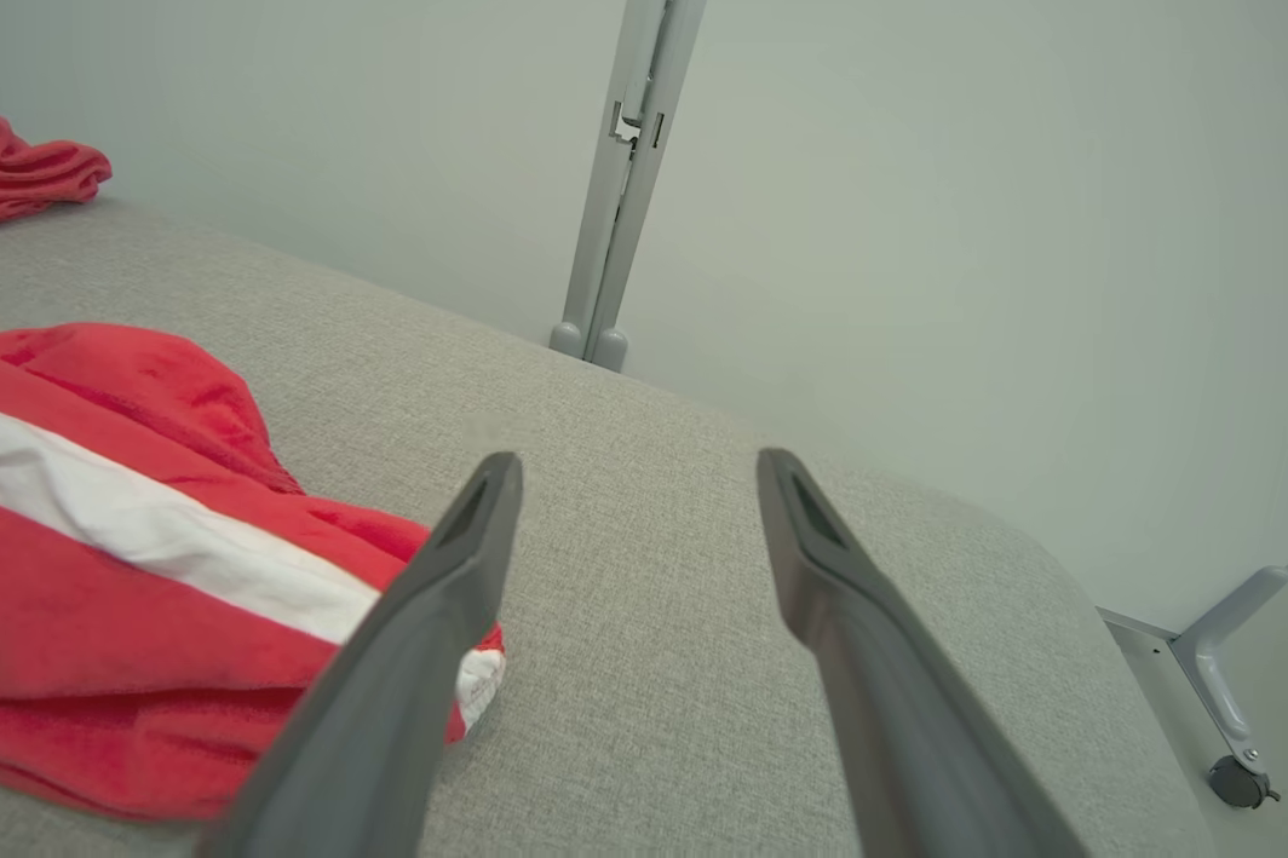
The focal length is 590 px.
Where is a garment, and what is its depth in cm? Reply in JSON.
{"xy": [109, 589], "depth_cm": 15.5}
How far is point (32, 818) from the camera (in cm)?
15.1
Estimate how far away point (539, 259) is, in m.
0.705
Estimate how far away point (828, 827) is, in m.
0.203
